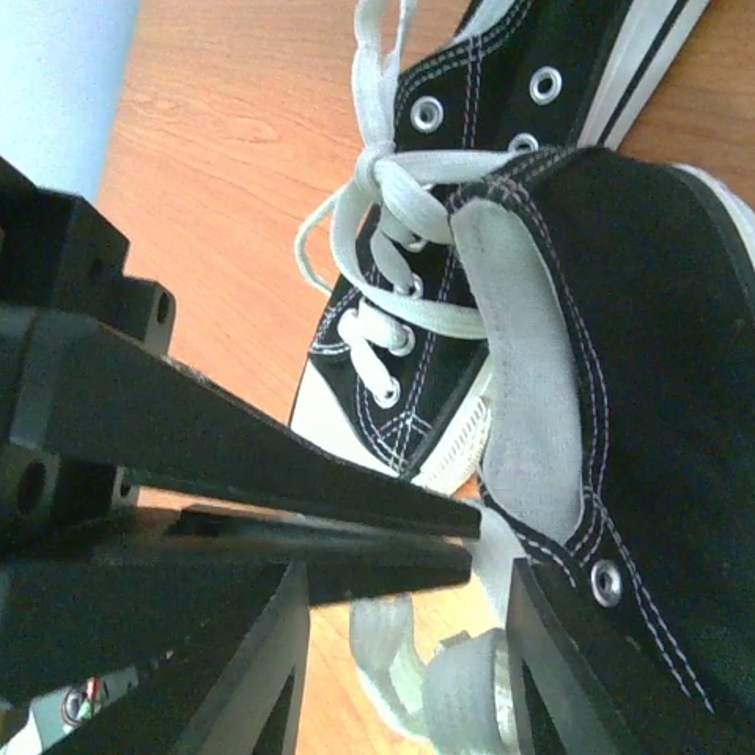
Is my end effector aligned on the knot @ (x=373, y=153) inside 4 centimeters?
=> no
Is my end effector aligned on the metal eyelet @ (x=545, y=87) inside 4.2 centimeters?
=> no
Is my end effector aligned on the white sole @ (x=642, y=24) inside 5 centimeters?
=> no
How far forward, along the gripper's axis, is the metal eyelet @ (x=545, y=87) from the tips of the jaws?
=> About 11.2 centimeters.
